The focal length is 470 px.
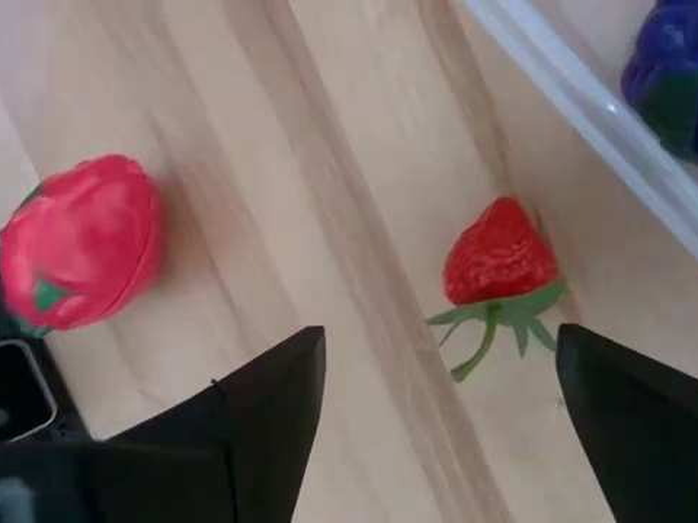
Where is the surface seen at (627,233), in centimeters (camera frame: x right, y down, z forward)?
(8.0, -0.8, 12.7)

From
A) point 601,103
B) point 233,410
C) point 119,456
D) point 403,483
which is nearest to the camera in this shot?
point 119,456

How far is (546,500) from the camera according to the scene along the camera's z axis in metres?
0.152

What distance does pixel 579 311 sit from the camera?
137 millimetres

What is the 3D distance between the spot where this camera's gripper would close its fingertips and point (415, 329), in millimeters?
53

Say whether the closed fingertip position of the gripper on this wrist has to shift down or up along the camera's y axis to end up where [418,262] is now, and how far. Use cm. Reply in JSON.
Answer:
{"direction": "up", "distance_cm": 1.9}

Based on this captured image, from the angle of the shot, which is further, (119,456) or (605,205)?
(605,205)

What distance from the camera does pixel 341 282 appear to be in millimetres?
168

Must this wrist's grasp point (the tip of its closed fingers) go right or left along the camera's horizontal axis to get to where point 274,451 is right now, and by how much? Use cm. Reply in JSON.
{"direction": "left", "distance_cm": 3.3}

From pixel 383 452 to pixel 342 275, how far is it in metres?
0.069

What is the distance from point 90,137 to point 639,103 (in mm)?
199

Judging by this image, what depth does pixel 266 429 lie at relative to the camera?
7.2 cm

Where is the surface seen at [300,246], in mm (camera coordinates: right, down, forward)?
(-17, -5, 172)

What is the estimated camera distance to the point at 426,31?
140mm

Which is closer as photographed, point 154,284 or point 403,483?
point 403,483

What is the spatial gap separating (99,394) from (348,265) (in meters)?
0.147

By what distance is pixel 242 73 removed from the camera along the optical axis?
6.62 inches

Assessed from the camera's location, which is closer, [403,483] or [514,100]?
[514,100]

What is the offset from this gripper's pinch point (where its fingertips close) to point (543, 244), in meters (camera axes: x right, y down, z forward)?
(0.030, -0.024, 0.013)

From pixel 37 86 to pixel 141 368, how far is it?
12.7 centimetres

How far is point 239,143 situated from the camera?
0.571 ft

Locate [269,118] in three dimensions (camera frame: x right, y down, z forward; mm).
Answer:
(-27, -50, 167)

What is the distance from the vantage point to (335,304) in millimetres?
171

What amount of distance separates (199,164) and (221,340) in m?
0.070

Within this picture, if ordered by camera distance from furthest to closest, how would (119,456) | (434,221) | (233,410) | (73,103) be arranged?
(73,103) → (434,221) → (233,410) → (119,456)

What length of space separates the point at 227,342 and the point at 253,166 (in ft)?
0.234

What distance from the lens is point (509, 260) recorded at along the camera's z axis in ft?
0.381
